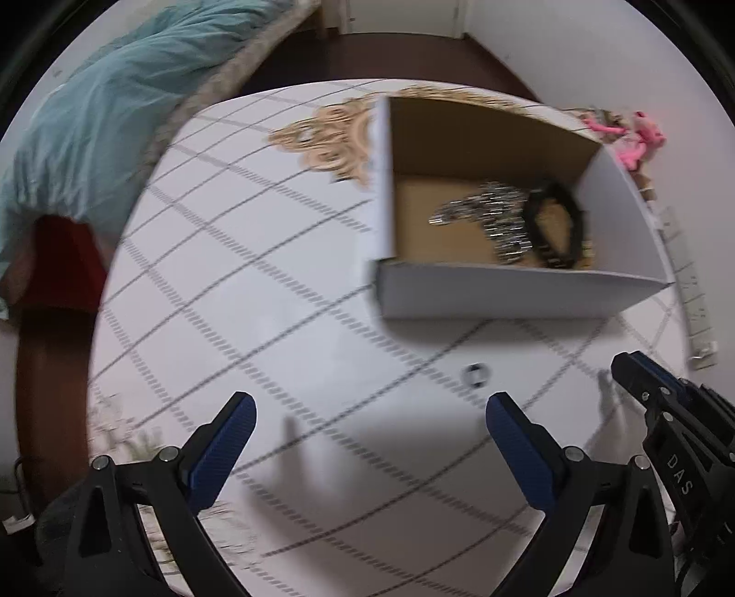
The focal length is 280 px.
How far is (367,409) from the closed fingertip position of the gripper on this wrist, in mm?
23

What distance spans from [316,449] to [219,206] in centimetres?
19.2

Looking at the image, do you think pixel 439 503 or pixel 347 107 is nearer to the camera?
pixel 439 503

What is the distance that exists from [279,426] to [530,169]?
248 millimetres

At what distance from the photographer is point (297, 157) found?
207 mm

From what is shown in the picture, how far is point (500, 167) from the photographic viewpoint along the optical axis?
0.176m

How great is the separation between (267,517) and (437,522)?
9.7 cm

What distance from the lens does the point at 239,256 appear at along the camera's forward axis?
0.177 metres

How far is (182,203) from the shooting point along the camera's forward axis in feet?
0.646

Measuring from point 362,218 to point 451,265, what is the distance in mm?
106

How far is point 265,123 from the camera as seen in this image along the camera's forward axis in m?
0.229

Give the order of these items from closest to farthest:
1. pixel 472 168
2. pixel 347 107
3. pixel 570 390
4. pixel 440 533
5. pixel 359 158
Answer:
pixel 440 533, pixel 570 390, pixel 472 168, pixel 359 158, pixel 347 107

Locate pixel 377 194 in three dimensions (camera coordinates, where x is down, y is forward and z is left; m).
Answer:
(-0.046, 0.103, -0.003)

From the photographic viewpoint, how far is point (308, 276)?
0.559 feet

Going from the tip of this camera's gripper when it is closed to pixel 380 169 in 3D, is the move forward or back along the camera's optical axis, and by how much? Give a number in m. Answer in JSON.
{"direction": "back", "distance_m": 0.023}

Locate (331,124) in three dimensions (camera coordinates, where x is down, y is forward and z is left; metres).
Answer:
(-0.177, 0.222, 0.036)

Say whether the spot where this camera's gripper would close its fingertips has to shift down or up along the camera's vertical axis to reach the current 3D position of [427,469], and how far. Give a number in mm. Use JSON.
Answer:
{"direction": "down", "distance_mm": 50}

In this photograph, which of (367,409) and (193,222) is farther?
(193,222)

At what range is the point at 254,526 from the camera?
0.397 feet

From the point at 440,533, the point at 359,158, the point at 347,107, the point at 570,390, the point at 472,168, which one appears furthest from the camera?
the point at 347,107

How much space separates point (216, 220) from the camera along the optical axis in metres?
0.188

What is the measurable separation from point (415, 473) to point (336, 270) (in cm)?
12.7

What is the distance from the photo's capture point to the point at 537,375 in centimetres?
14.8

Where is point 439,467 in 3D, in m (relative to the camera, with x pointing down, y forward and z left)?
(0.084, 0.134, -0.038)

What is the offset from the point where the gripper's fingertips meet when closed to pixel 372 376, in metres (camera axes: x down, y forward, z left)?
(0.000, 0.020, -0.002)

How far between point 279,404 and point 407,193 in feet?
0.533

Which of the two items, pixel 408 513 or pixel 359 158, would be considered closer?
pixel 408 513
